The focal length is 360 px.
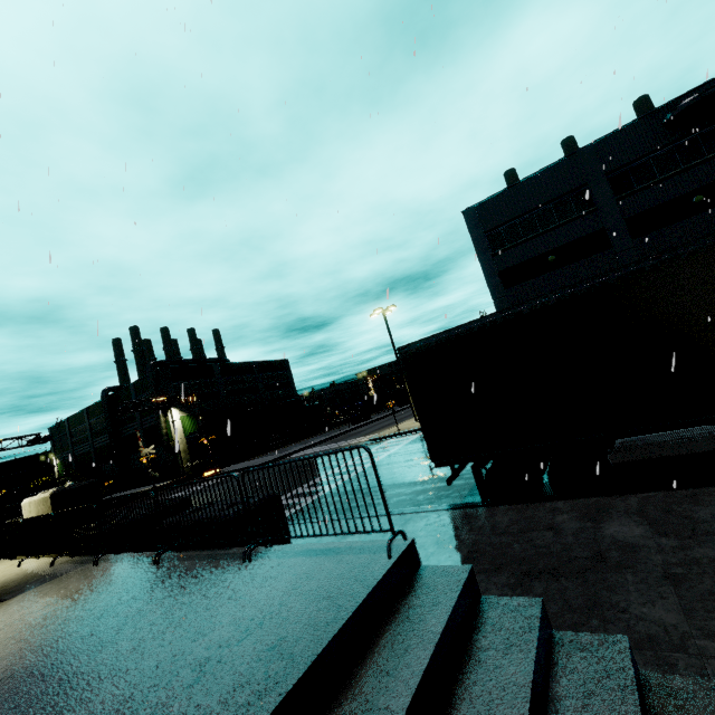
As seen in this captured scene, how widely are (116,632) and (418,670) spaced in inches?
113

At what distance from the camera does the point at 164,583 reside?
13.9 ft

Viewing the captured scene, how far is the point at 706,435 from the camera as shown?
8.66m

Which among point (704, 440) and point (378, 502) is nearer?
point (704, 440)

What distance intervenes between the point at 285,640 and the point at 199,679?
0.55 metres

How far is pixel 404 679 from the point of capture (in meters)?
2.14

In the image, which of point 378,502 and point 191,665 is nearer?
point 191,665

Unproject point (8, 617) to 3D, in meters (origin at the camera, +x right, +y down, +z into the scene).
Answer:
(-4.57, 3.40, 4.68)

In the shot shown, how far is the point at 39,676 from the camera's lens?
114 inches

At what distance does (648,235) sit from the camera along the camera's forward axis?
2239cm

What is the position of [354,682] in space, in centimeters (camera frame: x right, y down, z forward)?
(-2, 203, 223)

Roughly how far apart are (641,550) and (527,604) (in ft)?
9.46

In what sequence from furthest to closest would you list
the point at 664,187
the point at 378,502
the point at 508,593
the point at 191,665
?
the point at 664,187 → the point at 378,502 → the point at 508,593 → the point at 191,665

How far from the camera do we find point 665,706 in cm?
231

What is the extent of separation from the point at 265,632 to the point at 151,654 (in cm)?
97

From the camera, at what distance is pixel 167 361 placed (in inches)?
1970

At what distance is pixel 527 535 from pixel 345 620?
4.51 meters

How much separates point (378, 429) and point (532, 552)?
3179cm

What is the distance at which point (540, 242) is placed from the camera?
83.7 feet

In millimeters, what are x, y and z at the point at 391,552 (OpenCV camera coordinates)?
(314, 1796, 3293)

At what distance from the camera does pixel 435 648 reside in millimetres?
2332

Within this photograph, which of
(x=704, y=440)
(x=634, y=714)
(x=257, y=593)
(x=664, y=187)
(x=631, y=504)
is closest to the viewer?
(x=634, y=714)
